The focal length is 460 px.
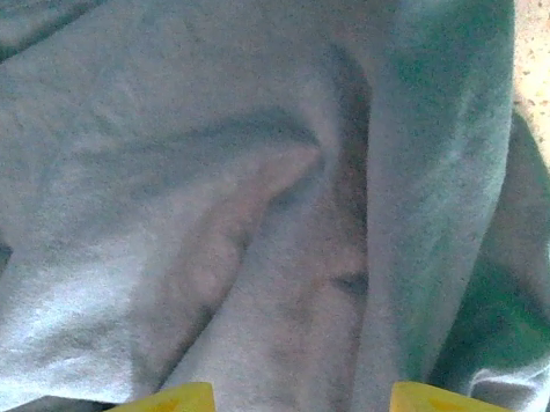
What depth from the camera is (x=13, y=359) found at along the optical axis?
18.9 centimetres

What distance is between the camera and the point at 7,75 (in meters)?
0.21

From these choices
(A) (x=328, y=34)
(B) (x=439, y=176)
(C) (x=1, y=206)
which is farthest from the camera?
(C) (x=1, y=206)

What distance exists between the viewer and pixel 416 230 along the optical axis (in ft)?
0.49

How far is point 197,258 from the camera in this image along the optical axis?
0.20 m

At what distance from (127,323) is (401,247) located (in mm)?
126

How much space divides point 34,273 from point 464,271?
167 mm

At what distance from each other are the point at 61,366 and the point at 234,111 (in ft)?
0.43

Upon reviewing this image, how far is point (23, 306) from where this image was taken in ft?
0.61

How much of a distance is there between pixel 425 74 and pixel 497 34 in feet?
0.10

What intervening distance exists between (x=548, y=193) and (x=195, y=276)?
149 millimetres

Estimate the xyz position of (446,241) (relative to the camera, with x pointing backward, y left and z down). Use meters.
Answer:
(-0.150, -0.058, 0.012)

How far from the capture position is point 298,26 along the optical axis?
18.7 cm

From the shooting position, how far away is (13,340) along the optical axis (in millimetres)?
188

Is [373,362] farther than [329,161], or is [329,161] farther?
[329,161]

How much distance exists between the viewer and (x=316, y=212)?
0.623 feet

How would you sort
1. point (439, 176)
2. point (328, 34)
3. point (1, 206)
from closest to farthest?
point (439, 176)
point (328, 34)
point (1, 206)

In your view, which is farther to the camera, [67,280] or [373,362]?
[67,280]

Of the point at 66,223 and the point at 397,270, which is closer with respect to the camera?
the point at 397,270

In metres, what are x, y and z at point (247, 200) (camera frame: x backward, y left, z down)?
(-0.195, 0.012, -0.002)

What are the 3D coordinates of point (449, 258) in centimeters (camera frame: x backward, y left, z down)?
(-15.1, -6.0, 1.8)

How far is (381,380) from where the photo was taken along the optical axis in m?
0.15

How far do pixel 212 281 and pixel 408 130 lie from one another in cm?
10.7
